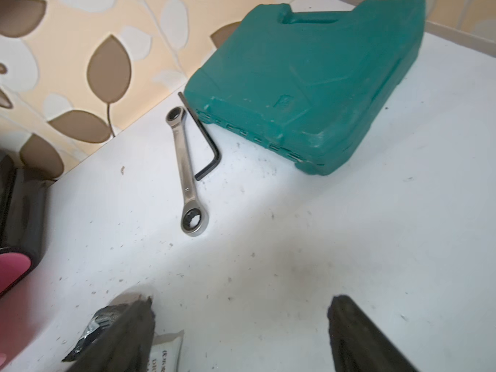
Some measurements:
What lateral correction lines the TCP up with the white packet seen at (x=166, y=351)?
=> Left by 6.7 cm.
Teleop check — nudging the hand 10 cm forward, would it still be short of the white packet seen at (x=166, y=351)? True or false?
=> False.
